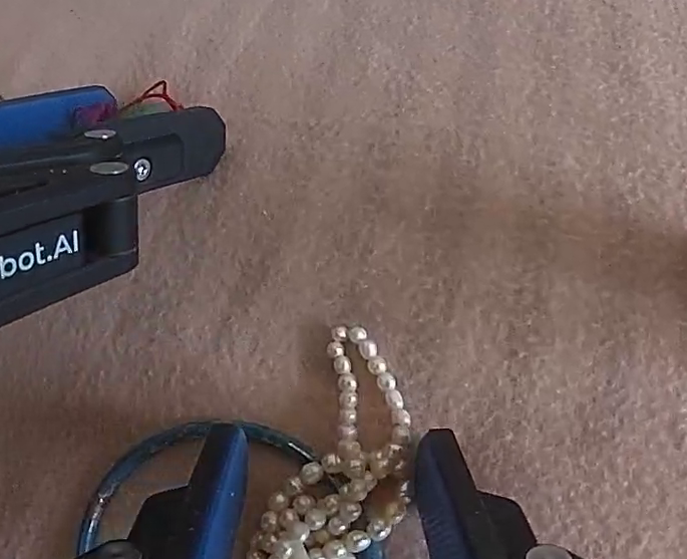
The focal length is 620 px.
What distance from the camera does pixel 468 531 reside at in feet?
0.270

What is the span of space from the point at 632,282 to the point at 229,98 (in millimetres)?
124

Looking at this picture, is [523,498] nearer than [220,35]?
Yes

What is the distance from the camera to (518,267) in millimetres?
140

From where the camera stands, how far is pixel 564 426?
0.124 m

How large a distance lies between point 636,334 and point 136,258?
10.6 cm

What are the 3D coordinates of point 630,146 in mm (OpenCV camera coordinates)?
(77, -35, 149)

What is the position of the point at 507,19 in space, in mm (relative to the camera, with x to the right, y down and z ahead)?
(51, -80, 175)

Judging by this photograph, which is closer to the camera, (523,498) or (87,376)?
(523,498)

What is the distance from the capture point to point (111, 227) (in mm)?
95

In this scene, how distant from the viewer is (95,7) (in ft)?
0.696

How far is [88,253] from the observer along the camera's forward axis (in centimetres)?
9.4

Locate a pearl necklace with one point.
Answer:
[348, 517]

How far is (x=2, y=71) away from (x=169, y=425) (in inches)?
6.47

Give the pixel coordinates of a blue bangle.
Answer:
(133,462)

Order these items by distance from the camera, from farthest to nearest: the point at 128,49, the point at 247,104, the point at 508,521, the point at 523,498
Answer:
1. the point at 128,49
2. the point at 247,104
3. the point at 523,498
4. the point at 508,521

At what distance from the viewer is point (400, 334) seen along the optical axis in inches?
5.42

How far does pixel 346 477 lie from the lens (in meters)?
0.122

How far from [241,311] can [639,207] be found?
4.02 inches
